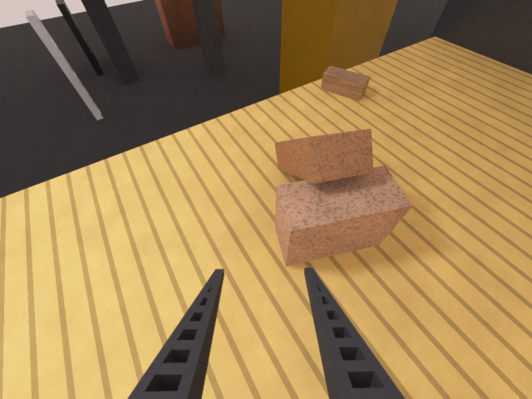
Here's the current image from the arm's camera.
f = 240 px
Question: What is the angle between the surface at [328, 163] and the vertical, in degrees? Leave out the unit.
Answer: 42

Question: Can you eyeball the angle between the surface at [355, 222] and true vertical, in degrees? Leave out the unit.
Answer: 0

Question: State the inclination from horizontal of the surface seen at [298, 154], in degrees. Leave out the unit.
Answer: 90

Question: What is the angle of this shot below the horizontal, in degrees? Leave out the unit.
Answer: 54

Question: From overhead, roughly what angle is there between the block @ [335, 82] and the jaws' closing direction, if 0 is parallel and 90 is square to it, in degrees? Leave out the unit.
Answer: 33

